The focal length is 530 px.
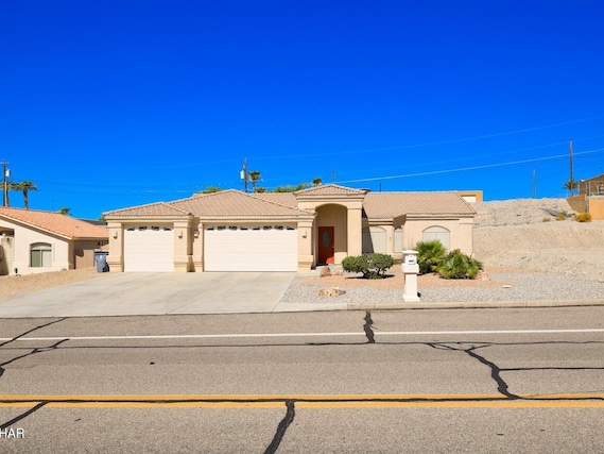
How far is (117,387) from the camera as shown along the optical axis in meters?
6.96

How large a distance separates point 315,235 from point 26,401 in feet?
81.4

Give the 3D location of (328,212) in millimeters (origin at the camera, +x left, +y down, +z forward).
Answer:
(-1608, -902, 32493)

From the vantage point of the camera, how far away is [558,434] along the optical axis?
511 centimetres

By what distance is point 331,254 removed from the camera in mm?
32498

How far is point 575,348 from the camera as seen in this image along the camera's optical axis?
899 cm

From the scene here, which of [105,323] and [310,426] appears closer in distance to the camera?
[310,426]

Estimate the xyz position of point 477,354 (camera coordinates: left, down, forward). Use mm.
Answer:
(-2799, 2038, 8610)

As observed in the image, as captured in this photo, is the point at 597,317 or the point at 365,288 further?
the point at 365,288

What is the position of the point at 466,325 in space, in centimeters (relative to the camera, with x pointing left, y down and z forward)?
(-347, 209, 1137)

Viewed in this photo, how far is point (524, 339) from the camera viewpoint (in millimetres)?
9816

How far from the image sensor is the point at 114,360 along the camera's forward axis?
862cm

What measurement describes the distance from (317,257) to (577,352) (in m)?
24.0

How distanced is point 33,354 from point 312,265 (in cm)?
1947

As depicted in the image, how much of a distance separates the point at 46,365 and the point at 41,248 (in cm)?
2655

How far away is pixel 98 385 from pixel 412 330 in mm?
6325

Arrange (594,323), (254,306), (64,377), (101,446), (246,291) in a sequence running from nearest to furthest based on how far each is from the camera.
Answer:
(101,446), (64,377), (594,323), (254,306), (246,291)

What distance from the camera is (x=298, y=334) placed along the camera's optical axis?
10.7 metres

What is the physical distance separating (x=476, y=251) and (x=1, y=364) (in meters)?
41.1

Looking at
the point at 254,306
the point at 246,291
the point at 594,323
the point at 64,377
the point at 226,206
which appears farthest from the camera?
the point at 226,206

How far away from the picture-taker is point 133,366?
323 inches

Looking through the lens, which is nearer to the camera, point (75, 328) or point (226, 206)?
point (75, 328)

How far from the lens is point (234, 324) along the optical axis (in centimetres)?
1211
